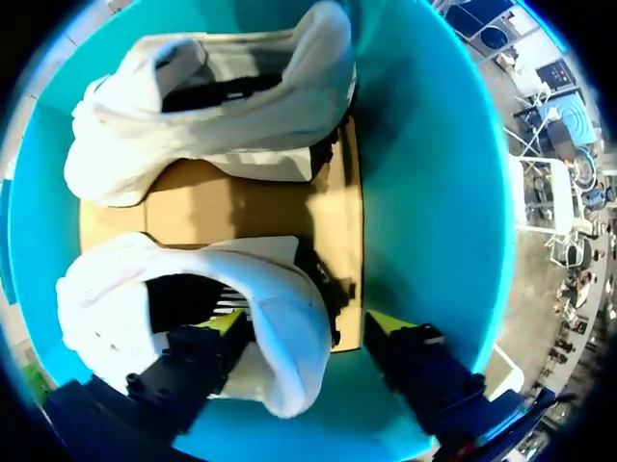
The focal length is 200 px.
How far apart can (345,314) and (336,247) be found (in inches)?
2.53

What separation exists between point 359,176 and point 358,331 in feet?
0.490

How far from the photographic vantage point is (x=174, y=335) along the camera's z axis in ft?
0.203

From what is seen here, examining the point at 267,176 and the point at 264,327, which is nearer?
the point at 264,327

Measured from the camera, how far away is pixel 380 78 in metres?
0.110

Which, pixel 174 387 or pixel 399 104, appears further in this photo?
pixel 399 104

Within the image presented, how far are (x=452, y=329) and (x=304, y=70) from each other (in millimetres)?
127

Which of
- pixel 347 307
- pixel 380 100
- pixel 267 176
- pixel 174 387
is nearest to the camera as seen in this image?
pixel 174 387

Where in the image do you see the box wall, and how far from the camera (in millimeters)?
[433, 192], 84 millimeters

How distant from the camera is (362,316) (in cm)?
17.7

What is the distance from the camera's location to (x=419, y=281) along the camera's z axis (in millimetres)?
97

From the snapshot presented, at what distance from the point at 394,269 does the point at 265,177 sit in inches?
4.68

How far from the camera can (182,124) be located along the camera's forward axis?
0.074 m

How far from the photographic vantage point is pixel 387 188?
0.433 ft

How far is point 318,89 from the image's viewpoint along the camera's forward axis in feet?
0.244

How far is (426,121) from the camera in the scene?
78mm

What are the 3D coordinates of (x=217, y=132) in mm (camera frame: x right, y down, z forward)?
(-46, -53, 87)

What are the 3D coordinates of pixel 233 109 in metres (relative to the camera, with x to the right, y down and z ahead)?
(-0.033, -0.057, 0.075)
